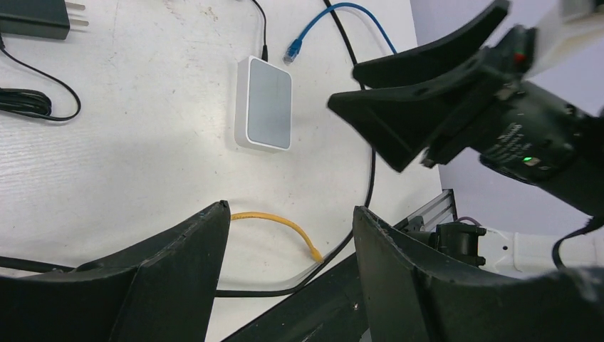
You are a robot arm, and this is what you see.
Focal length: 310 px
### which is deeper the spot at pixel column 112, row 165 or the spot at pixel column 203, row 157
The spot at pixel column 203, row 157 is farther.

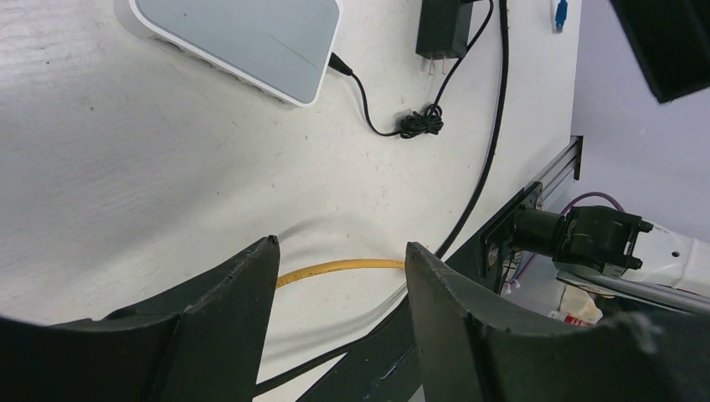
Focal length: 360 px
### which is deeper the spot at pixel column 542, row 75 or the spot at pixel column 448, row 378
The spot at pixel column 542, row 75 is farther.

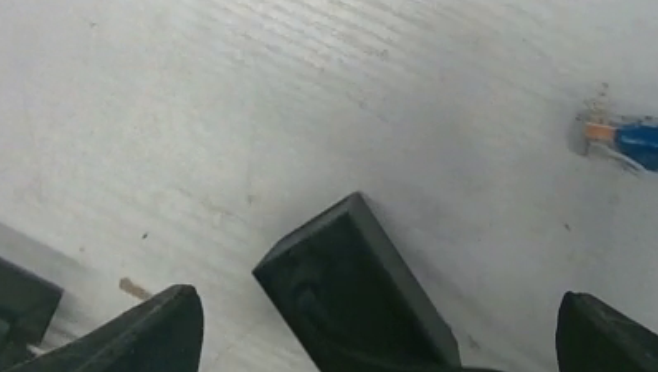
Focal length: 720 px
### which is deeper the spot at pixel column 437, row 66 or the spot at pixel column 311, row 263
The spot at pixel column 437, row 66 is farther.

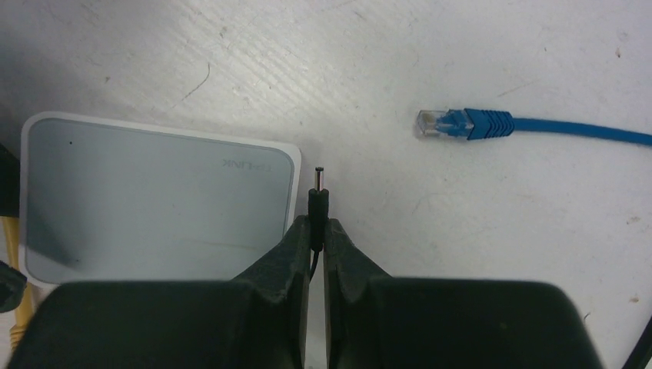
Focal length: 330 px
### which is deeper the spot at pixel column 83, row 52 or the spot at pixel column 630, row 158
The spot at pixel column 630, row 158 is farther.

